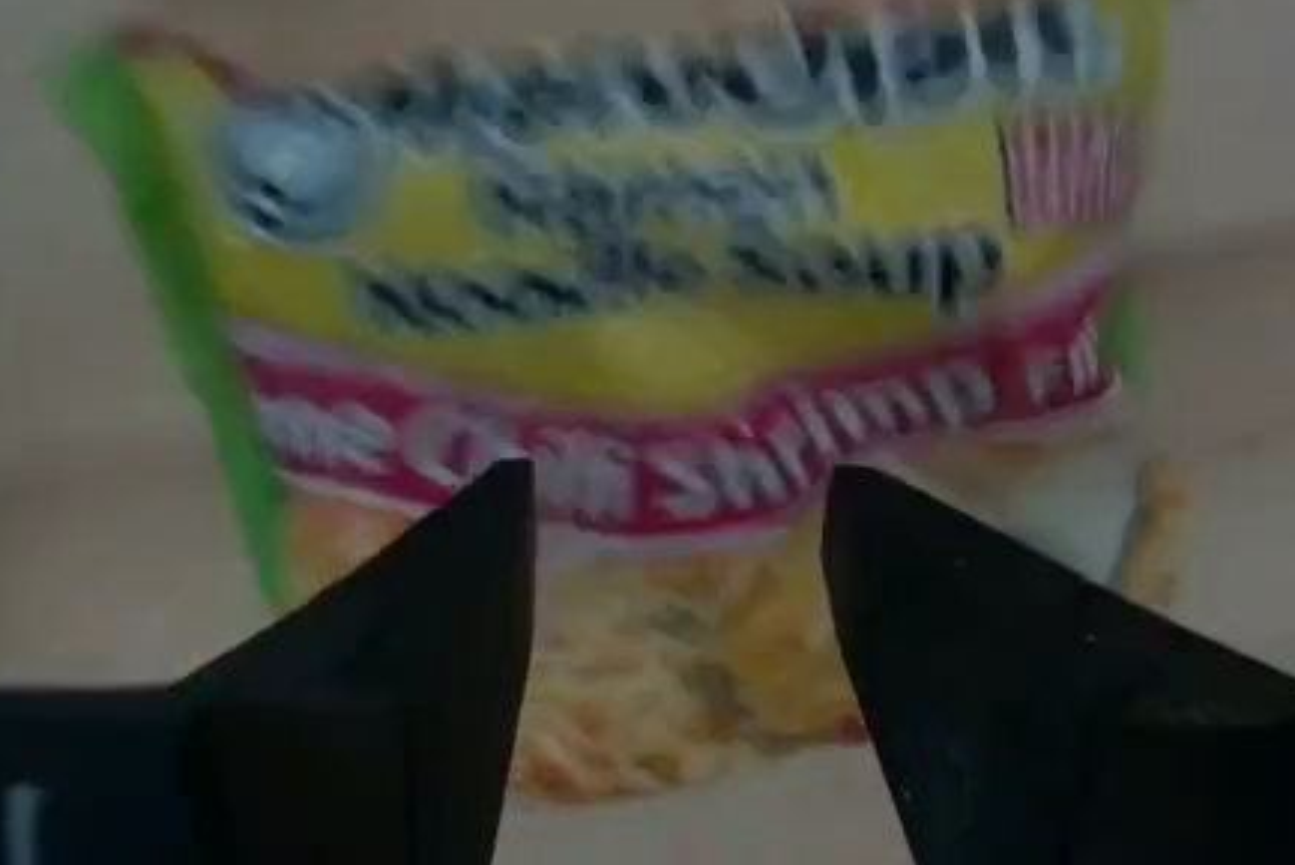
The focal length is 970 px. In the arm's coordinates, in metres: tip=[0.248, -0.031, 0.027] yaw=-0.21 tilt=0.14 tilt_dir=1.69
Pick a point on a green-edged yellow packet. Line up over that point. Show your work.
Green-edged yellow packet: pixel (671, 360)
Spot straight below the gripper: (686, 462)
Offset right in the image ≈ -0.002 m
Offset up in the image ≈ 0.014 m
Image right, in the arm's axes = (cos(yaw), sin(yaw)) = (cos(-0.21), sin(-0.21)) = (0.978, -0.208)
Image up, in the arm's axes = (-sin(yaw), cos(yaw)) = (0.208, 0.978)
Move = offset right · image right + offset up · image up = -0.002 · (0.978, -0.208) + 0.014 · (0.208, 0.978) = (0.001, 0.014) m
Goal = tip + move = (0.248, -0.031) + (0.001, 0.014) = (0.249, -0.017) m
Length of the move = √(0.001² + 0.014²) = 0.014 m
Already lined up (within 0.02 m)? 0.014 < 0.02, so yes
